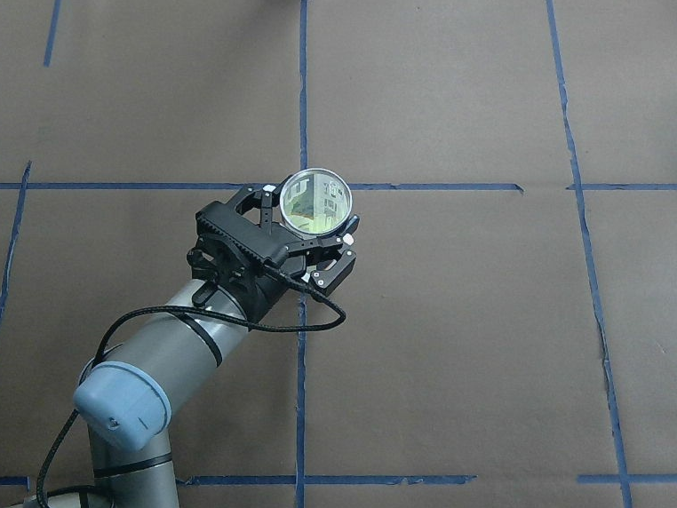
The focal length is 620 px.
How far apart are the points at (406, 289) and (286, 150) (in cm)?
27.3
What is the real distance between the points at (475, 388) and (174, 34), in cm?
70.4
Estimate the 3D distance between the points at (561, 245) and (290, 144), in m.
0.414
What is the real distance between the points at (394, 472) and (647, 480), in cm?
30.9
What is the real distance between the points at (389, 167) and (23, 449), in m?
0.612
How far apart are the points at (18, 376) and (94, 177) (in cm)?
29.3
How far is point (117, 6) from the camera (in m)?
1.013
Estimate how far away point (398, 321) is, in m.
0.828
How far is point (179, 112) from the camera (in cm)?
94.0
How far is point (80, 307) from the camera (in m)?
0.828
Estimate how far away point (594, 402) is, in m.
0.791
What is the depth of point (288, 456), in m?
0.764
